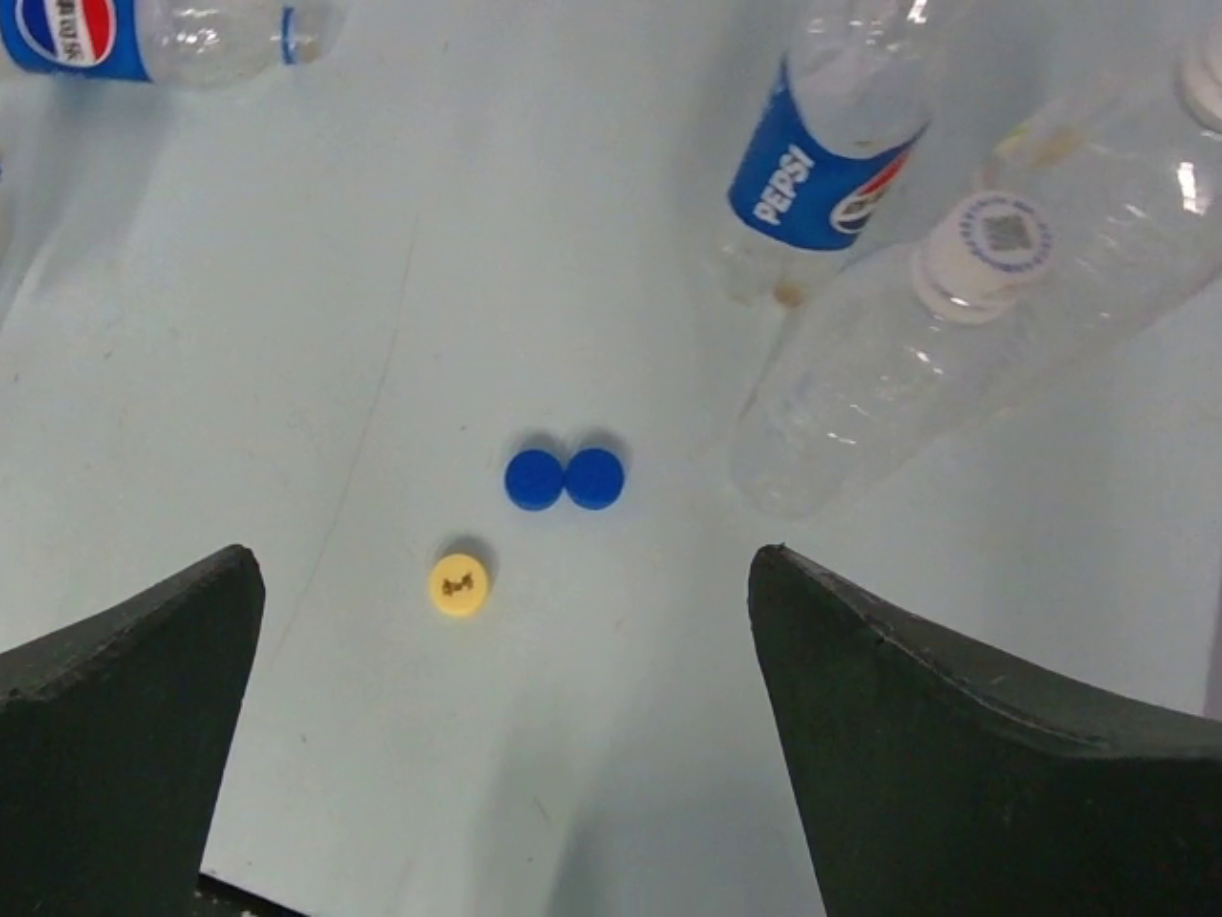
Suppose something hits the white cap at (984, 256) on the side opposite the yellow cap at (455, 583). Does the white cap at (984, 256) move right or left in the image?
left

When the white cap at (984, 256) is pulled away from the yellow cap at (455, 583), which side of the white cap at (984, 256) goes first, right or left?
right

Dragging both straight at the camera, does the white cap at (984, 256) reach it after the yellow cap at (455, 583)?
no

If you scatter-plot the objects' pixel coordinates on matplotlib's default y-up axes without inverting them, which of the small blue cap at (535, 476) or the white cap at (984, 256) is plotted lower?
the white cap

